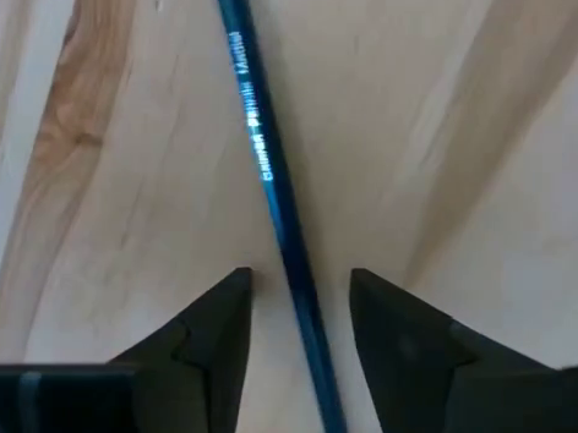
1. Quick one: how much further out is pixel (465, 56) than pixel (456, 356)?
It's 36 millimeters farther away.
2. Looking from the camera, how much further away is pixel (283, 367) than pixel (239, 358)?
27 millimeters farther.
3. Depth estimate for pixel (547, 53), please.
Roughly 101 millimeters.
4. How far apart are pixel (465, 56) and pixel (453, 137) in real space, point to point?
Roughly 19 millimeters.
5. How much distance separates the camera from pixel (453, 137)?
I'd say 102 millimeters.
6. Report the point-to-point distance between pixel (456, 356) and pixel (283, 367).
Just about 58 millimeters.
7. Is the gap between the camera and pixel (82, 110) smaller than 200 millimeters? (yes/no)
Yes.
